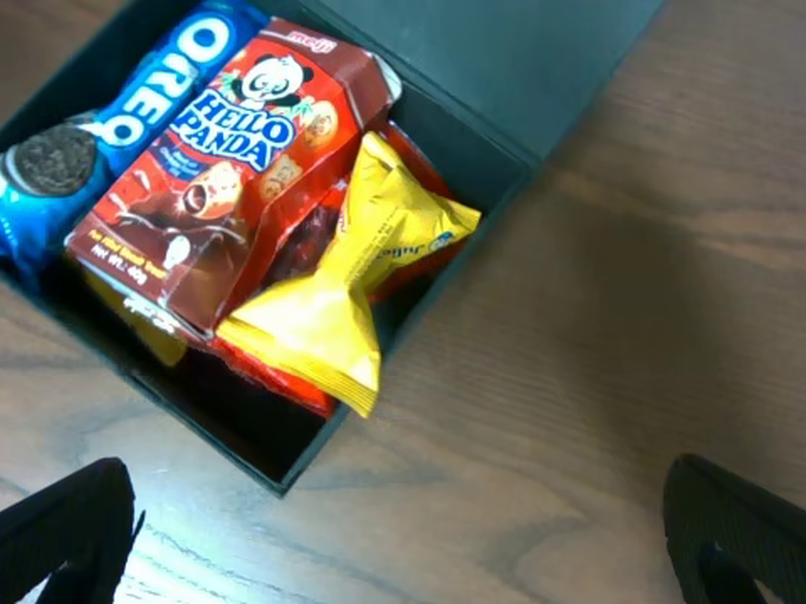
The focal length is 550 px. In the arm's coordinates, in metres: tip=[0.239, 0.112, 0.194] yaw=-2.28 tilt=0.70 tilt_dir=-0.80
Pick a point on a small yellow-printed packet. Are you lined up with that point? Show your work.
Small yellow-printed packet: at (303, 328)
Spot straight below the gripper: (362, 464)
Offset right in the picture ≈ -0.026 m
Offset up in the picture ≈ 0.053 m
Picture right, in the arm's axes = (cos(yaw), sin(yaw)) = (cos(-2.28), sin(-2.28)) = (-0.651, -0.759)
Picture up, in the arm's axes = (-sin(yaw), cos(yaw)) = (0.759, -0.651)
Move = offset right · picture right + offset up · picture up = -0.026 · (-0.651, -0.759) + 0.053 · (0.759, -0.651) = (0.057, -0.015) m
Goal = tip + move = (0.239, 0.112) + (0.057, -0.015) = (0.296, 0.097) m
Length of the move = √(0.057² + (-0.015)²) = 0.059 m
Lined up (within 0.02 m)? 0.059 ≥ 0.02, so no
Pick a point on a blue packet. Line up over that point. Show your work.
Blue packet: at (15, 203)
Spot straight below the gripper: (362, 464)
Offset right in the picture ≈ -0.143 m
Offset up in the picture ≈ 0.102 m
Picture right, in the arm's axes = (cos(yaw), sin(yaw)) = (cos(-2.28), sin(-2.28)) = (-0.651, -0.759)
Picture up, in the arm's axes = (-sin(yaw), cos(yaw)) = (0.759, -0.651)
Move = offset right · picture right + offset up · picture up = -0.143 · (-0.651, -0.759) + 0.102 · (0.759, -0.651) = (0.171, 0.042) m
Goal = tip + move = (0.239, 0.112) + (0.171, 0.042) = (0.410, 0.154) m
Length of the move = √(0.171² + 0.042²) = 0.176 m
Lined up before moving (within 0.02 m)? 0.176 ≥ 0.02, so no
